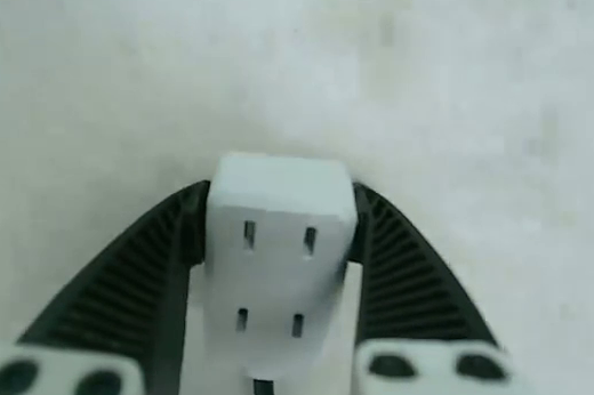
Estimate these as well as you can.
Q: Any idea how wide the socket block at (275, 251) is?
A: Something like 1.3 in.
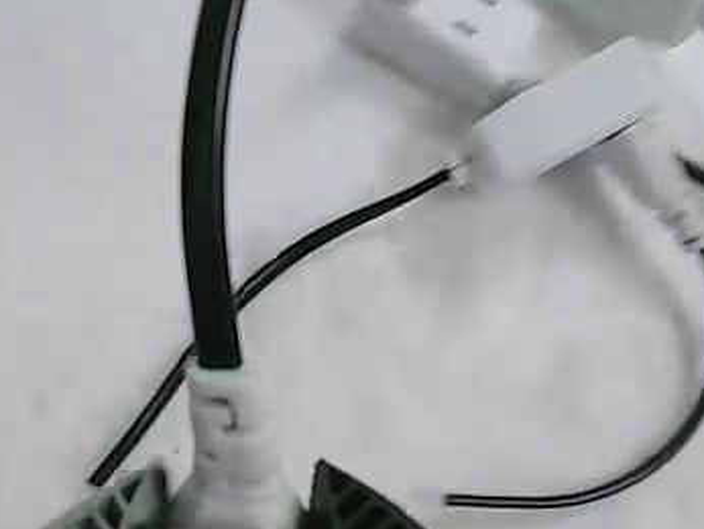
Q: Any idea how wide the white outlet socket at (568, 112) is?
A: Something like 0.8 in.
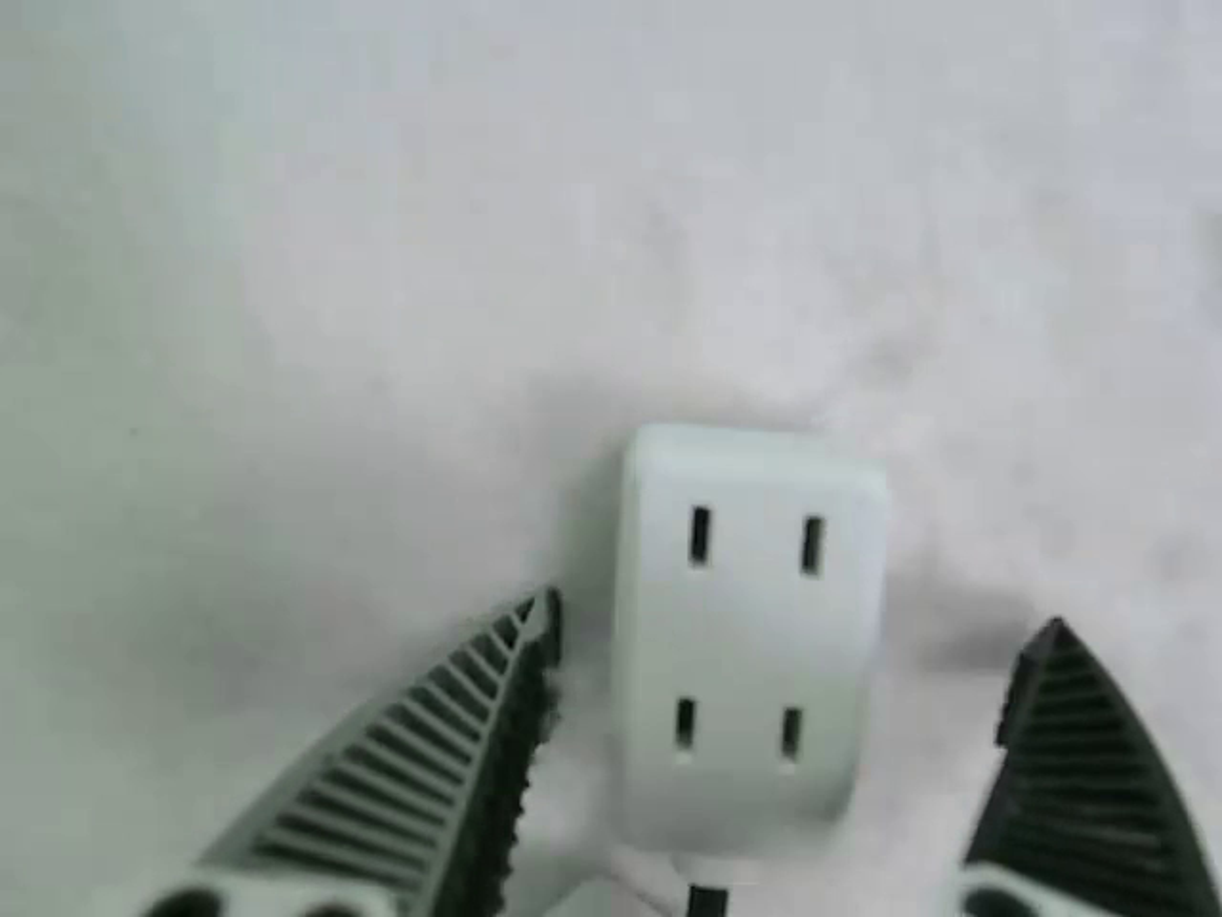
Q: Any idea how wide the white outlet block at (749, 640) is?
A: Something like 1.3 in.
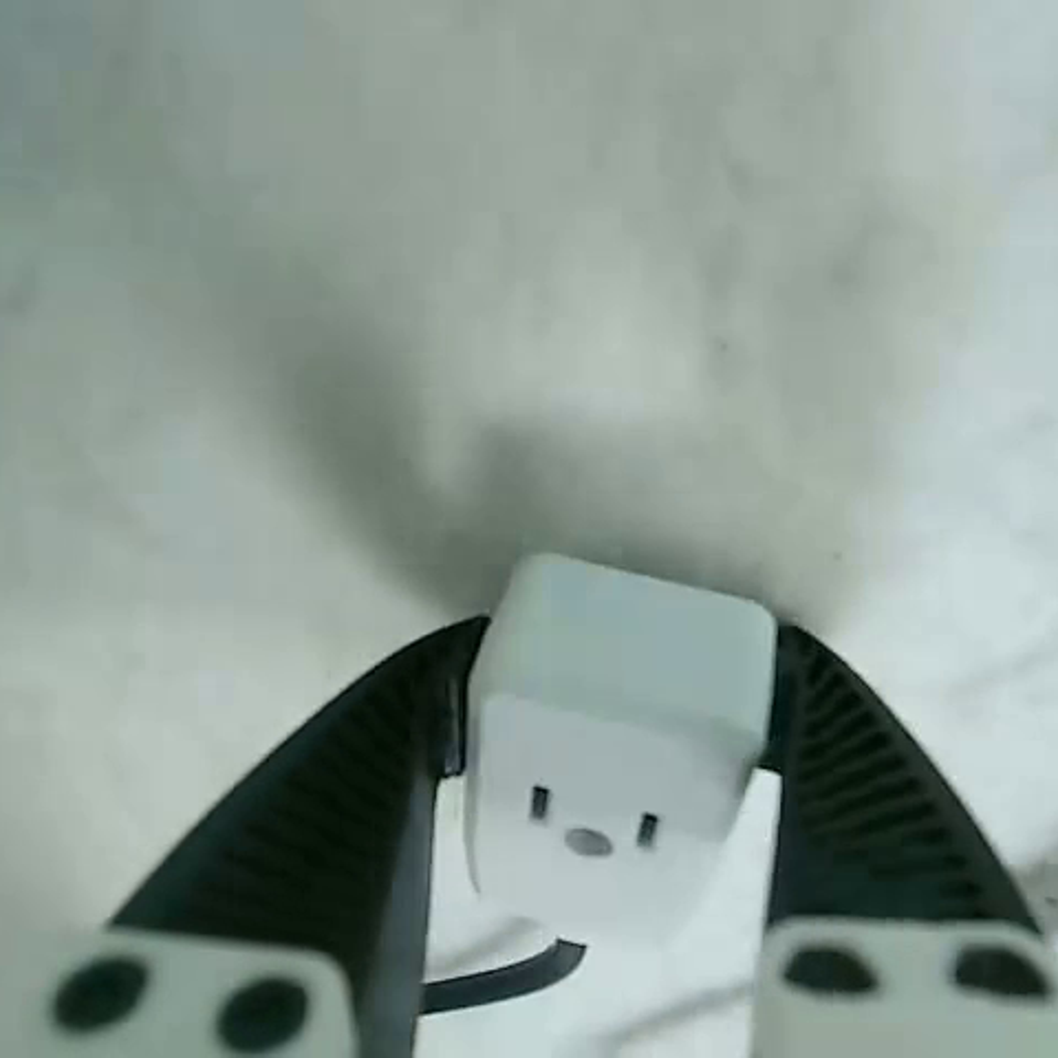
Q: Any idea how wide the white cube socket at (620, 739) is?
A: Something like 1.3 in.
